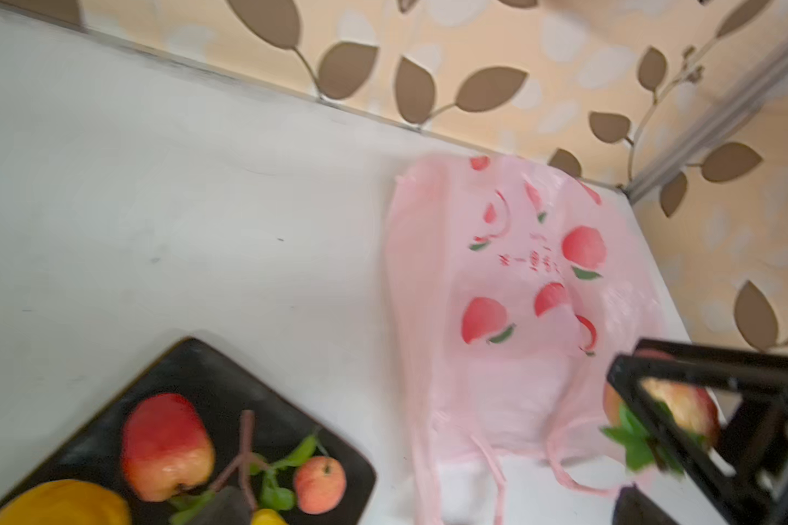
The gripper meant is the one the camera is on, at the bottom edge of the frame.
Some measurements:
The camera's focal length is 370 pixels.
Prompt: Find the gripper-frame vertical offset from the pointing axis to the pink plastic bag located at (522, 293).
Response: Down by 8.8 centimeters.

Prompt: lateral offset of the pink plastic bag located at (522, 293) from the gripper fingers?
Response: Right by 10.4 centimeters.

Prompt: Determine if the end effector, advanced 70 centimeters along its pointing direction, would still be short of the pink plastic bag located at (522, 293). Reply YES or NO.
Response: NO.

